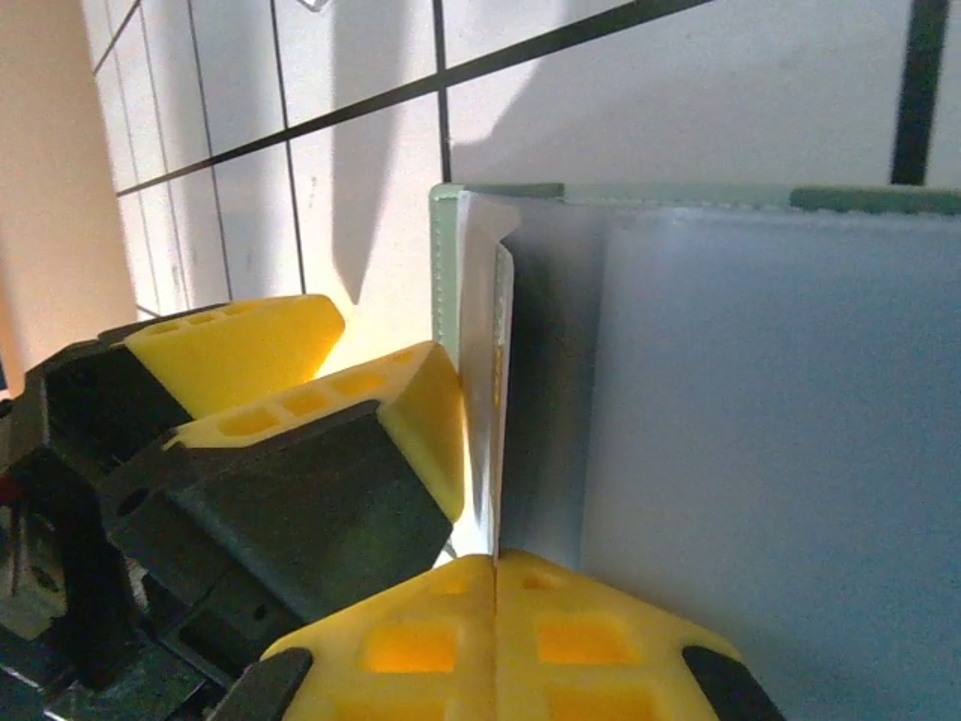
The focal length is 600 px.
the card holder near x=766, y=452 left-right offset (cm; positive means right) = 4.0
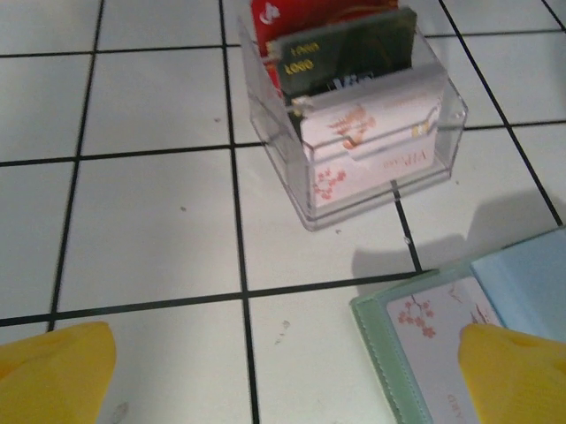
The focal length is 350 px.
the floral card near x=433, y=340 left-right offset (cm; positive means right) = 7.5
